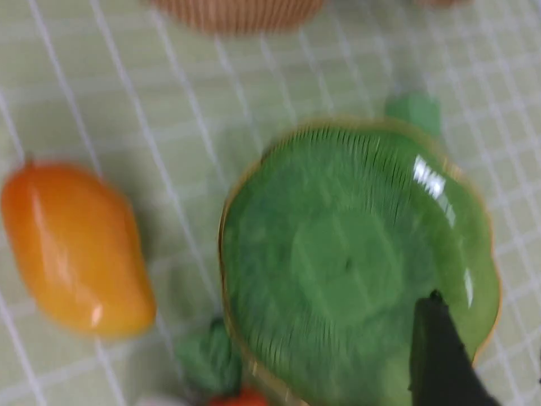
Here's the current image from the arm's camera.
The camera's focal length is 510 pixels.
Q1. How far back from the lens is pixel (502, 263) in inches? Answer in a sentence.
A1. The range from the camera to pixel (502, 263) is 19.8 in.

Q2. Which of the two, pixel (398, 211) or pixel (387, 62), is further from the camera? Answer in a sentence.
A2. Between pixel (398, 211) and pixel (387, 62), the object deeper in the scene is pixel (387, 62).

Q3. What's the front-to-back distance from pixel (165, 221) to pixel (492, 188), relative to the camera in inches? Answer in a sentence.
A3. Along the optical axis, pixel (492, 188) is offset behind pixel (165, 221) by 6.1 in.

